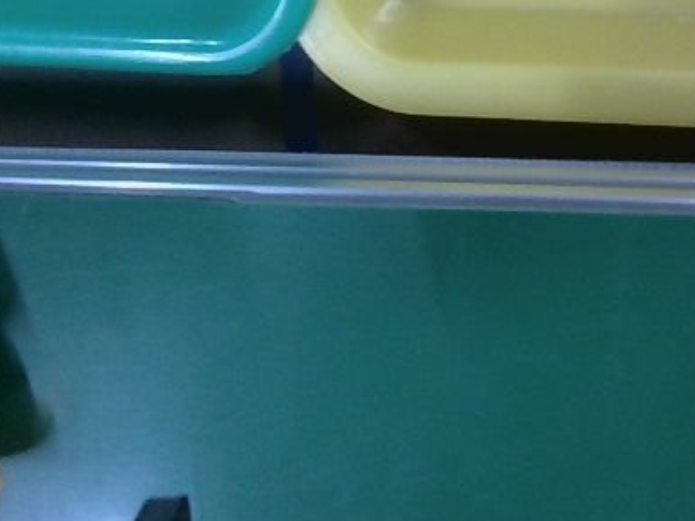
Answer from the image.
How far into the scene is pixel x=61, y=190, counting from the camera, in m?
0.198
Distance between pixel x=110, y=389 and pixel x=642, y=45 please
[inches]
6.5
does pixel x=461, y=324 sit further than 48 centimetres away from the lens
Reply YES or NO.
NO
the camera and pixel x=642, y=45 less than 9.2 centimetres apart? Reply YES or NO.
NO
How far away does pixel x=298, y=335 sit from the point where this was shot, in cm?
20.6
